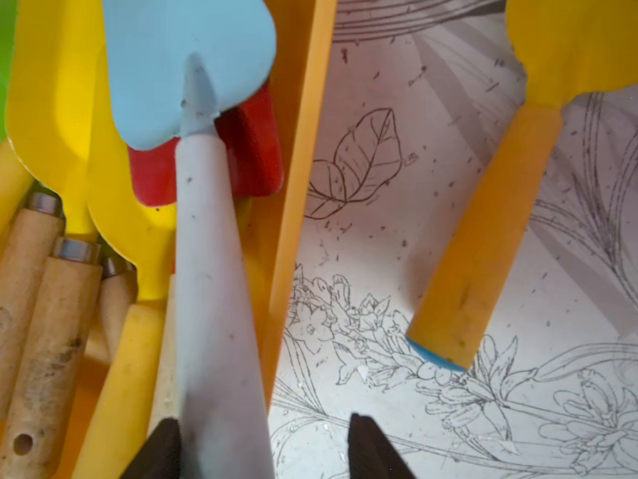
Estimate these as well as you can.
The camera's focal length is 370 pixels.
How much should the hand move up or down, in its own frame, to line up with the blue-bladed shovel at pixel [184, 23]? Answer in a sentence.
In the tool frame, the vertical correction needed to align with the blue-bladed shovel at pixel [184, 23] is 9.1 centimeters up.
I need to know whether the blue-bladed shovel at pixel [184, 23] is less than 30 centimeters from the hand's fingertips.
Yes.
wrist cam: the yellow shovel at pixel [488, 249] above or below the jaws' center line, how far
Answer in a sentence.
In the eye-in-hand camera, the up/down gap between the gripper's aim and the yellow shovel at pixel [488, 249] is 1.9 centimeters up.
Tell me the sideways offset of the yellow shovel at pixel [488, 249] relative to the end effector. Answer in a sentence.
The off-center distance of the yellow shovel at pixel [488, 249] from the gripper centerline is 8.4 centimeters right.
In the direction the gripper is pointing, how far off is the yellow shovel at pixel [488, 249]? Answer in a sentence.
The forward offset of the yellow shovel at pixel [488, 249] from the gripper's fingertips along the gripper's pointing direction is 6.2 centimeters.
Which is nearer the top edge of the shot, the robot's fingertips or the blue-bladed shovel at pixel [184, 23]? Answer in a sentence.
The blue-bladed shovel at pixel [184, 23] is closer to the top edge than the robot's fingertips.
